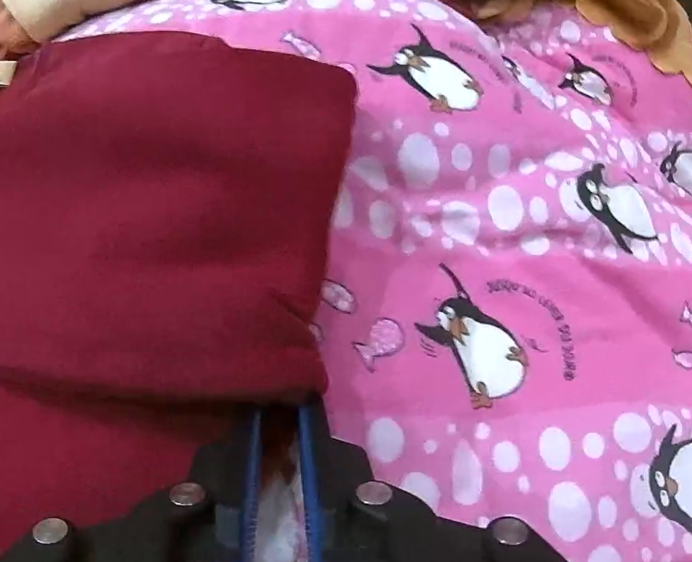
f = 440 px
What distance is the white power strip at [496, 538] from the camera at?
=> I can't see the white power strip here.
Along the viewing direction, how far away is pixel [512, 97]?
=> 19.6 cm.
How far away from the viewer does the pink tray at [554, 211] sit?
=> I don't see a pink tray.
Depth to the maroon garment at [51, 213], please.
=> 14.2 cm.
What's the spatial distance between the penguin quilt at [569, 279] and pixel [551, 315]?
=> 2.0 cm.
